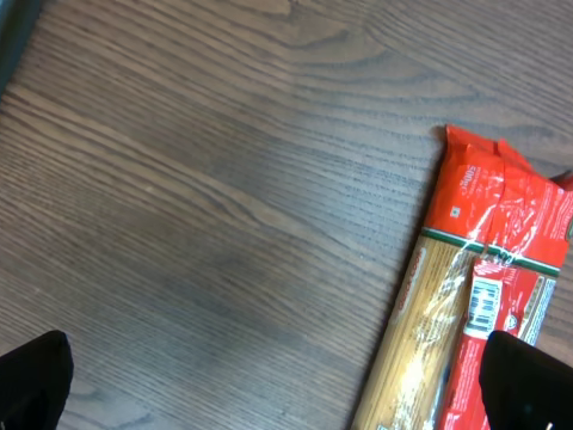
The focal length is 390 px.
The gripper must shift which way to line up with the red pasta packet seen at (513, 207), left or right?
right
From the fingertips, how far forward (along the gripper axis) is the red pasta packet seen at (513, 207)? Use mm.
125
